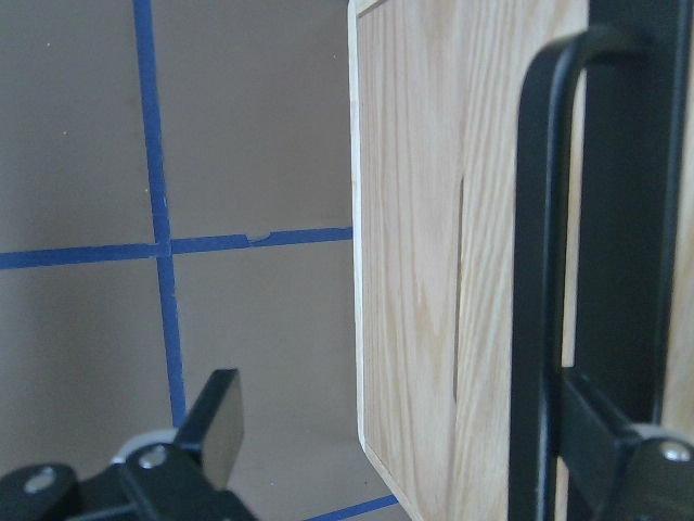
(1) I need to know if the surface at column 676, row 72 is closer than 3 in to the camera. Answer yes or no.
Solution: No
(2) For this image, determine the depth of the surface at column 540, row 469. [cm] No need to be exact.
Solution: Around 14 cm.
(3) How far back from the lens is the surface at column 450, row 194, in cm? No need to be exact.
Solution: Looks like 24 cm.
